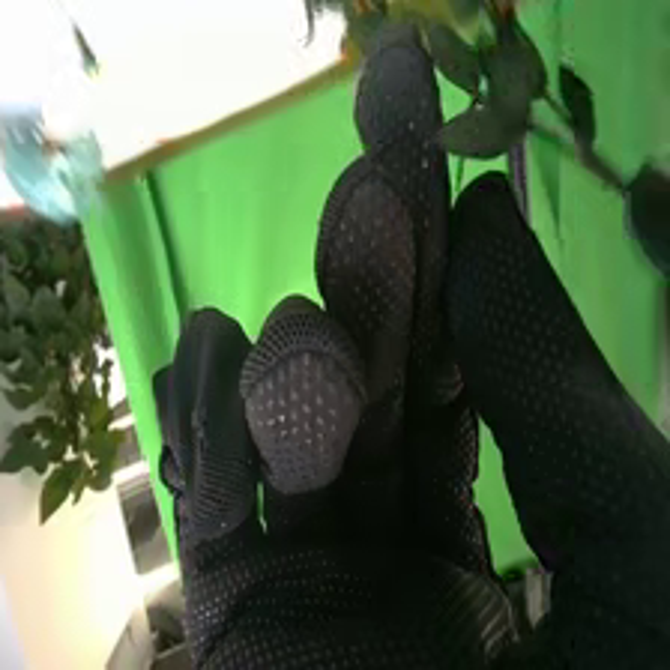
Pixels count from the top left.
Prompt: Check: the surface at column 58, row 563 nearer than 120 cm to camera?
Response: No.

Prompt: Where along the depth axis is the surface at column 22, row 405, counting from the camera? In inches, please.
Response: Somewhere near 88.1 in.

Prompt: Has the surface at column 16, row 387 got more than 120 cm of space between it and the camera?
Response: Yes.

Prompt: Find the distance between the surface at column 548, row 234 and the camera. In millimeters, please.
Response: I'd say 1118 mm.

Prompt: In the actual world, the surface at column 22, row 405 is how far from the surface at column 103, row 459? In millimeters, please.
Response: About 508 mm apart.

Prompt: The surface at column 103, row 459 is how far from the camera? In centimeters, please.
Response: Depth: 246.6 cm.

